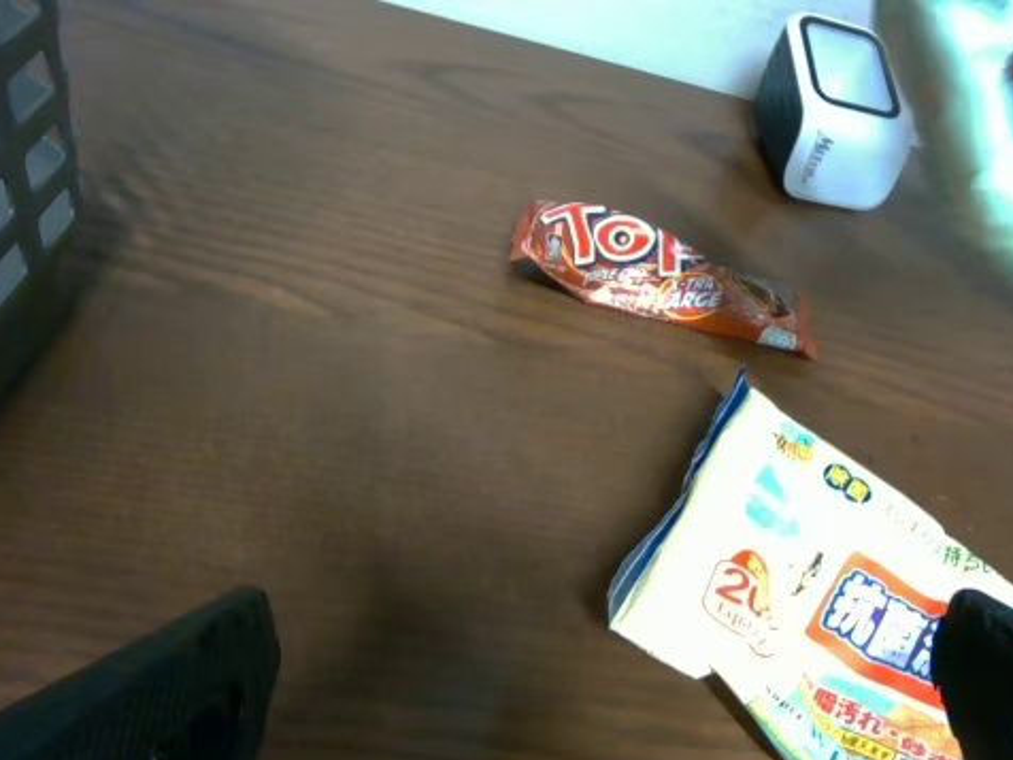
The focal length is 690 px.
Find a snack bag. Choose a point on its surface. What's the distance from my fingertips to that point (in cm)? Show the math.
Where the fingertips would meet: at (592, 629), depth ≈ 9.5 cm
Snack bag: at (611, 258), depth ≈ 33.7 cm
Forward = object depth − fingertip depth = 33.7 − 9.5 = 24.2 cm
Right of the fingertips ≈ 0.7 cm
Down from the fingertips ≈ -9.5 cm
Distance = √(forward² + right² + down²) = √(24.2² + 0.7² + (-9.5)²) = 26.0 cm
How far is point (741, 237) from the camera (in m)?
0.44
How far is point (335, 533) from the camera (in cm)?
23.0
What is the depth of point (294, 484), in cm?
23.8
